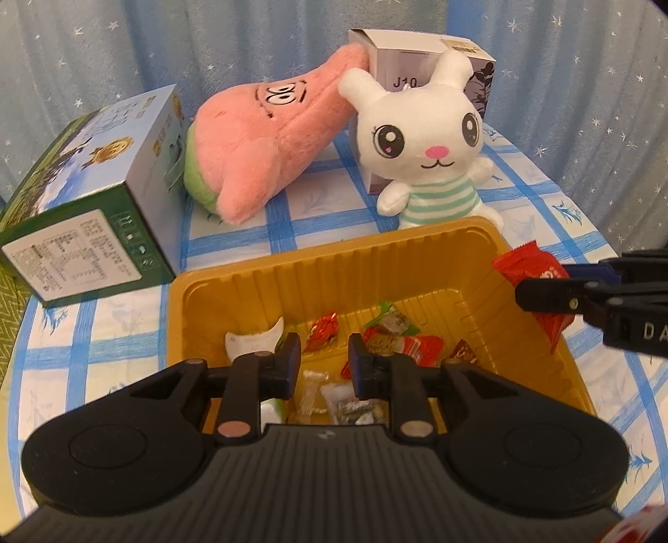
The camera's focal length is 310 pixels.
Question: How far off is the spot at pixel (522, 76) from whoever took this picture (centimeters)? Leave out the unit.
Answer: 42.3

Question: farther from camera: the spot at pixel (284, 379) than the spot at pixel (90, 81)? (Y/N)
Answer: N

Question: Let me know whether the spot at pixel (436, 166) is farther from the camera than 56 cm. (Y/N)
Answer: N

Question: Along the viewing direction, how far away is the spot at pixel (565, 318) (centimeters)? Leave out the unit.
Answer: 13.0

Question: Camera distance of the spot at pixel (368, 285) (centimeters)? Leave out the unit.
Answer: 25.5

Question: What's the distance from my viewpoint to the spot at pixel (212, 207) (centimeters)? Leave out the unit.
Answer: 31.8

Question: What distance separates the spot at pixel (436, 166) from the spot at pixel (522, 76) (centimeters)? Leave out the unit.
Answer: 42.9

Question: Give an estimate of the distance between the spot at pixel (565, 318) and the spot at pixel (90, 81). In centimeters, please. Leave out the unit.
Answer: 71.7

